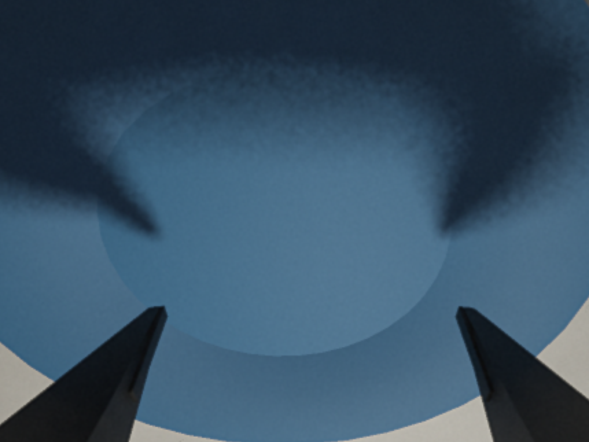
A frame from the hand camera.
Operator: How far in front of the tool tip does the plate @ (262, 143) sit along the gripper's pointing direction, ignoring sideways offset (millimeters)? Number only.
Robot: 21
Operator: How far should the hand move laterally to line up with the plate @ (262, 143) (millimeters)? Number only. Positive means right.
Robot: -13
